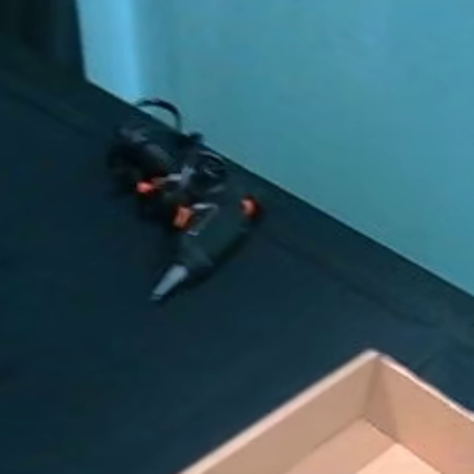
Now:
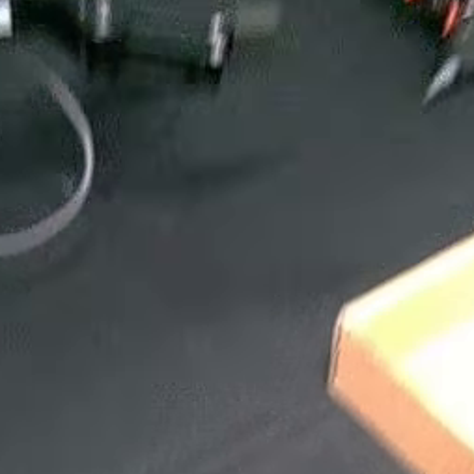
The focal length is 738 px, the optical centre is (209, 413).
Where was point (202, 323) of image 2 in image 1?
out of view
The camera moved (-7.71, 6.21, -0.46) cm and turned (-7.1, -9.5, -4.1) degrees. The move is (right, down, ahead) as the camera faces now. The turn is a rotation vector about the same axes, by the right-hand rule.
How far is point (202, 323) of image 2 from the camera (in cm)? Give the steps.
Same point in image 1: out of view, so can't triangulate
Estimated depth ≈ 31.4 cm
